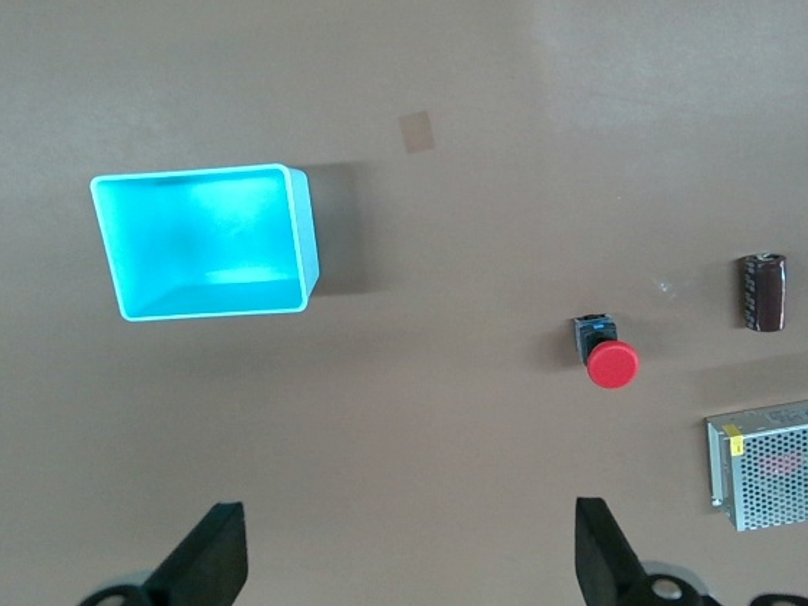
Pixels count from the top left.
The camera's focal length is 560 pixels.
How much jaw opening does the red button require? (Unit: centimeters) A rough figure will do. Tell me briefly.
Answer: The breadth of the red button is about 4 cm.
